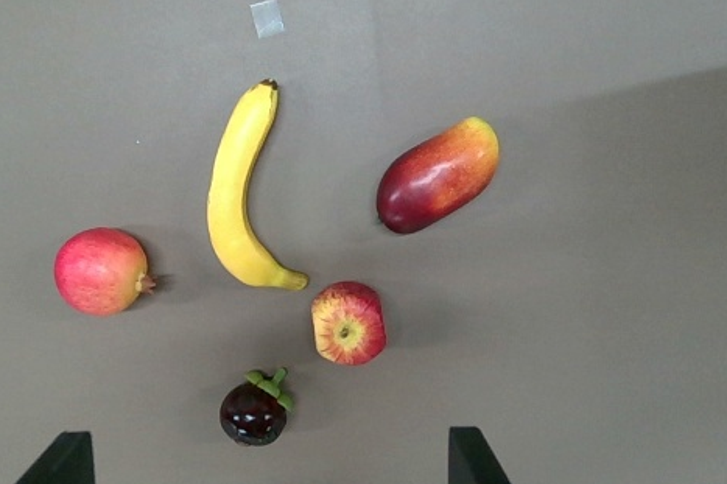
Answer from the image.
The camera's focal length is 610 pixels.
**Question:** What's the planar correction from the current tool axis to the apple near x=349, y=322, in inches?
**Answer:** 1.6 inches right; 2.3 inches down

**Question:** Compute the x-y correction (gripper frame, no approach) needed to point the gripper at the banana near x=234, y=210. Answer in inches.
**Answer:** 2.3 inches left; 1.3 inches up

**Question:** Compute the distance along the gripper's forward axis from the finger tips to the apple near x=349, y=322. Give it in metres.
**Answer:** 0.339 metres

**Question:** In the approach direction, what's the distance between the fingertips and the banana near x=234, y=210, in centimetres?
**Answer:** 36.4 centimetres

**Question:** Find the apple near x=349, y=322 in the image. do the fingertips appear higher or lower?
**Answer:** lower

